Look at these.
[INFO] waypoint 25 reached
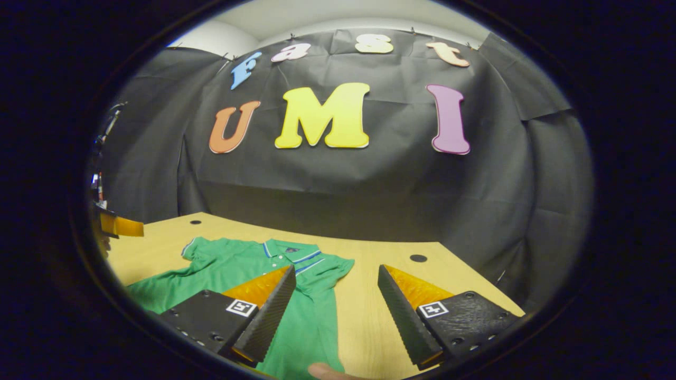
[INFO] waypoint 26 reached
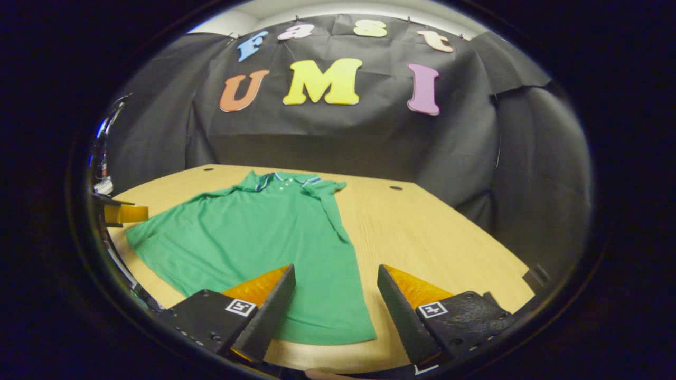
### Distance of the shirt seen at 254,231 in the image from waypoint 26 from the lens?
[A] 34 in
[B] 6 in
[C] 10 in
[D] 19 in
[C] 10 in

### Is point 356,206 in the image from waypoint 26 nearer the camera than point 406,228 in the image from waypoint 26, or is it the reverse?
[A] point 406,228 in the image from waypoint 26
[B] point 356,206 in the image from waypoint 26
[A] point 406,228 in the image from waypoint 26

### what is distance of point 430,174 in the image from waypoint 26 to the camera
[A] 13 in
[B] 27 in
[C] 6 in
[B] 27 in

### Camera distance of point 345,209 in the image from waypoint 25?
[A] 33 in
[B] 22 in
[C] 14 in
[B] 22 in

